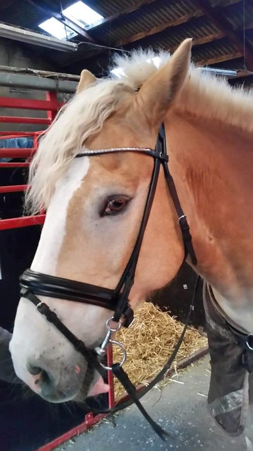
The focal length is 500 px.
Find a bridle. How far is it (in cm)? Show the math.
Position in the image: (123, 286)
Edges: (104, 410), (161, 126)
Span in pixels = sqrt((161 - 104)**2 + (410 - 126)**2) = 290 px
Real span ~ 58.0 cm
Depth = focal length * real span / span in pixels = 500 * 58.0 / 290 = 100.0 cm
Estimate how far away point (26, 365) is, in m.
0.97
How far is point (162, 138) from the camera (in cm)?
104.4
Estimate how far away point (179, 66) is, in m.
0.98
